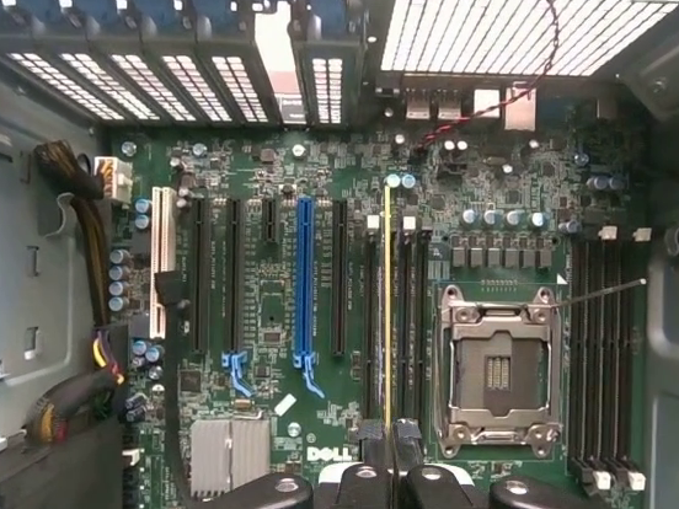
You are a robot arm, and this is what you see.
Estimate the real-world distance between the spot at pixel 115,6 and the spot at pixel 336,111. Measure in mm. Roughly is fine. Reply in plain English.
Going straight from the spot at pixel 115,6 to the spot at pixel 336,111 covers 115 mm.

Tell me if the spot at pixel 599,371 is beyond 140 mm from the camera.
yes

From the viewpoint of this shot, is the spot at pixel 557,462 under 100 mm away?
no

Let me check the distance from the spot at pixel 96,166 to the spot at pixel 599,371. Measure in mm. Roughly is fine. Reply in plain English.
The actual distance between the spot at pixel 96,166 and the spot at pixel 599,371 is close to 312 mm.

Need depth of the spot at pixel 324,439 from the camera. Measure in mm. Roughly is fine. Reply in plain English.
The spot at pixel 324,439 lies at roughly 284 mm from the camera.

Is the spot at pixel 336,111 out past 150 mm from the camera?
yes

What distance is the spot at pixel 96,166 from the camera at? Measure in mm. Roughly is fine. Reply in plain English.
The depth of the spot at pixel 96,166 is 265 mm.

